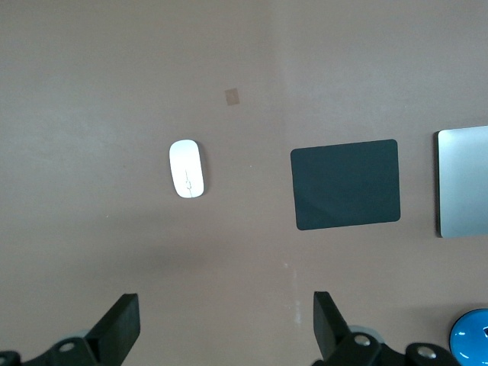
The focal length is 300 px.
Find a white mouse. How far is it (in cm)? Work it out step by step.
Location: (185, 163)
Opposite edges: (182, 140), (190, 196)
Apparent size = sqrt((190 - 182)**2 + (196 - 140)**2) = 57 px
True size ~ 11.1 cm
Depth = focal length * true size / apparent size = 300 * 11.1 / 57 = 58.4 cm
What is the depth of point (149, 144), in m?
0.581
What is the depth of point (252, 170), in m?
0.583
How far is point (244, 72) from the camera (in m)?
0.559
